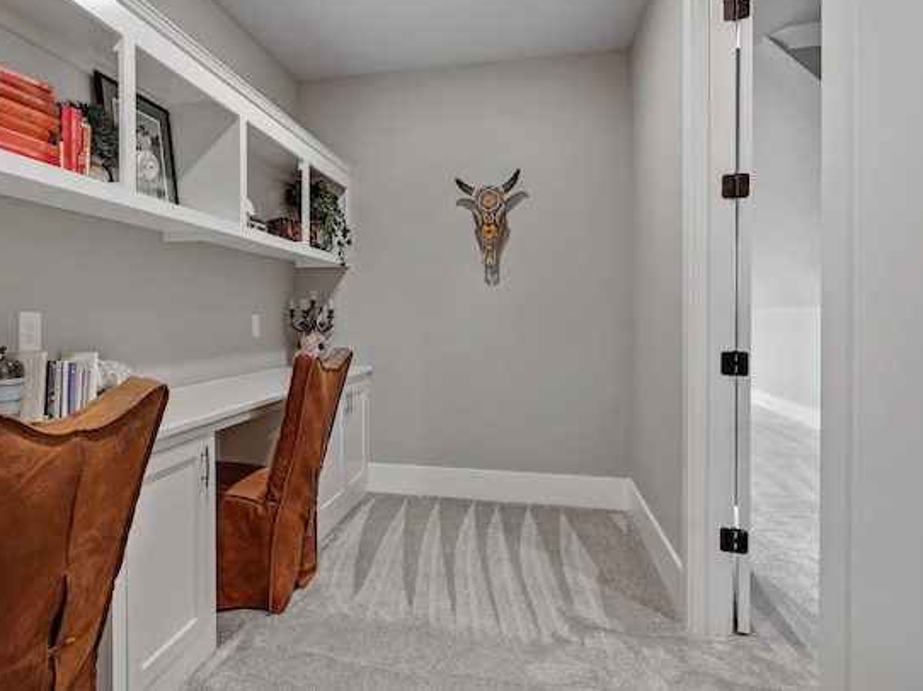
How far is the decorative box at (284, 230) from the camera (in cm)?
284.3
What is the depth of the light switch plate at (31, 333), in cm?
168.6
